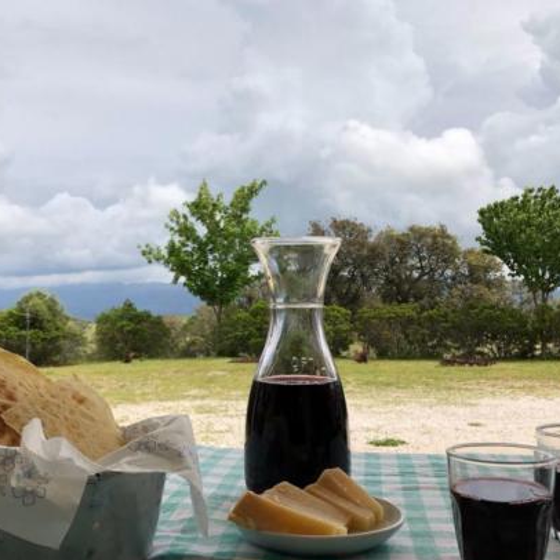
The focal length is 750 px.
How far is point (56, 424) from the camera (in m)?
0.479
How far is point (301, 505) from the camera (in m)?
0.499
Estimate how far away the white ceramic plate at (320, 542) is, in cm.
47.6
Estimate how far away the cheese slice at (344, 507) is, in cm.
50.0
